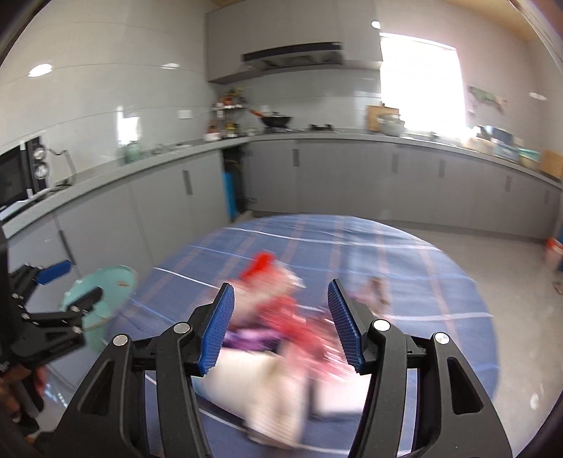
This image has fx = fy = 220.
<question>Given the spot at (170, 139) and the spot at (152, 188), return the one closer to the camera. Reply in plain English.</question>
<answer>Between the spot at (170, 139) and the spot at (152, 188), the lens is nearest to the spot at (152, 188).</answer>
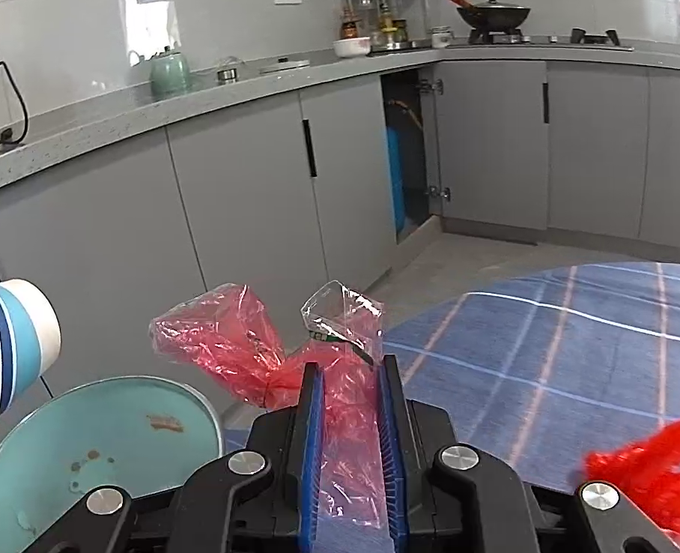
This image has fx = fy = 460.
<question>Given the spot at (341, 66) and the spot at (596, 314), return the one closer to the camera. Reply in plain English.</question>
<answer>Between the spot at (341, 66) and the spot at (596, 314), the lens is nearest to the spot at (596, 314).</answer>
